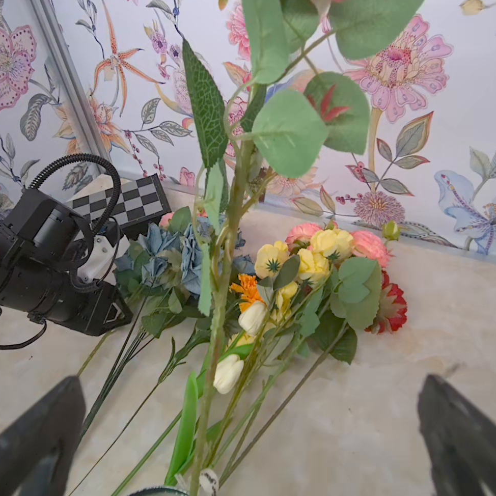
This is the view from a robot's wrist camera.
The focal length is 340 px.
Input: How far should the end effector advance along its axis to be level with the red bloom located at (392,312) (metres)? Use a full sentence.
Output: The approach depth from the fingertips to the red bloom located at (392,312) is about 0.311 m.
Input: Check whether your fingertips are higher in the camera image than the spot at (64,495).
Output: Yes.
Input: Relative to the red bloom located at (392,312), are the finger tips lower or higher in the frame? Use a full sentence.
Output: In the frame, the finger tips appear lower than the red bloom located at (392,312).
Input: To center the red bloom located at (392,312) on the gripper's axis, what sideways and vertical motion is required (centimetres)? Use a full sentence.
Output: To line the gripper up with the red bloom located at (392,312) in its own frame, it should move 19.9 cm to the right and 25.6 cm down.
